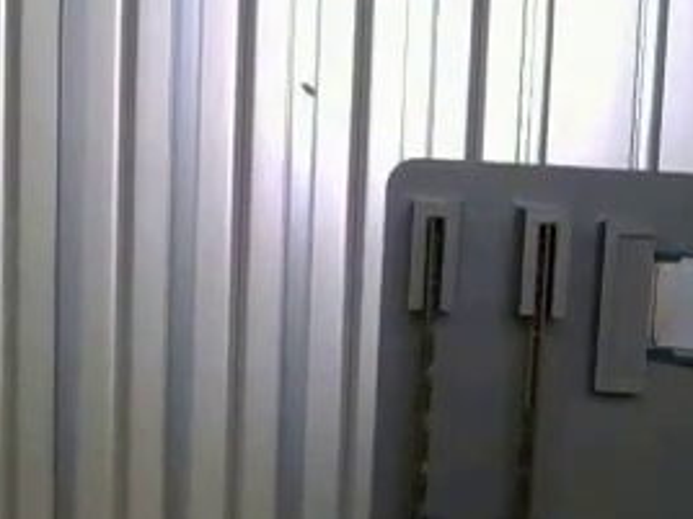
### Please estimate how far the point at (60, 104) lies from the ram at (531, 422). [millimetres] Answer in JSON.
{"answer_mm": 193}

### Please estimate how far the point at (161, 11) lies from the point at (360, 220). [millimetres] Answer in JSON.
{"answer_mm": 97}

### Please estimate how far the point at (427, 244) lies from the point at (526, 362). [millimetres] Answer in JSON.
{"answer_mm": 53}

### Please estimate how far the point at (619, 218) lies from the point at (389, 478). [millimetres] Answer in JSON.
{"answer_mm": 119}

